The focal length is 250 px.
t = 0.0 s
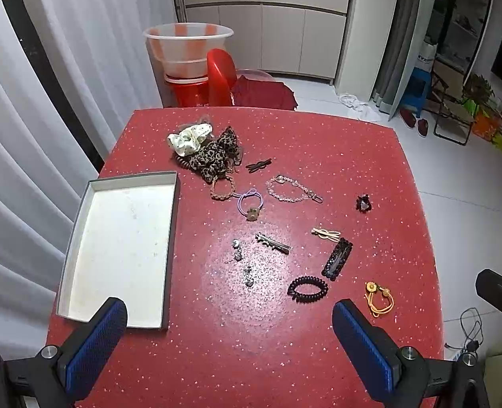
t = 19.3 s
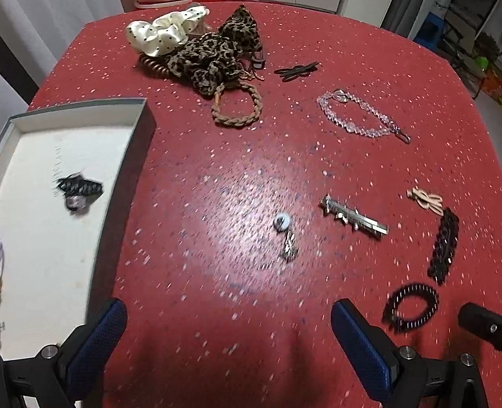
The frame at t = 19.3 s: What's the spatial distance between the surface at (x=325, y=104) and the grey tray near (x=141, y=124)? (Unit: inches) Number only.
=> 7
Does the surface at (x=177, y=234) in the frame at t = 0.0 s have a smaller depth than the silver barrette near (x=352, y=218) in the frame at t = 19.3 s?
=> No
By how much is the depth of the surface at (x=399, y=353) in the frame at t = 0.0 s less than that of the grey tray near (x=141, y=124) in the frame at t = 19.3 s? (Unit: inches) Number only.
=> 5
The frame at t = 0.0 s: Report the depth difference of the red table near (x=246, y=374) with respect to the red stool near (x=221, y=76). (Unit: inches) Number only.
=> -22
